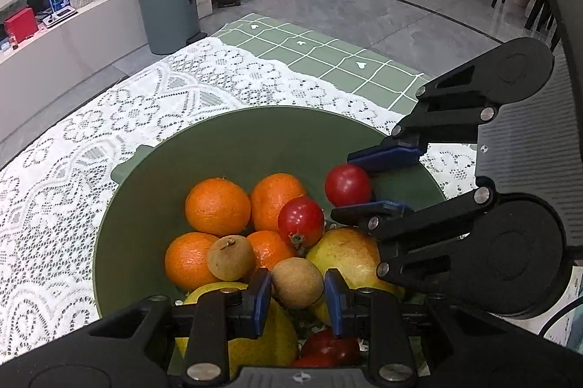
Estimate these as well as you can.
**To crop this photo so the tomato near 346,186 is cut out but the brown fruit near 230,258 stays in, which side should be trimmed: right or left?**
Right.

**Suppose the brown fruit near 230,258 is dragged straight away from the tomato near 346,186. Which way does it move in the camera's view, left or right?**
Left.

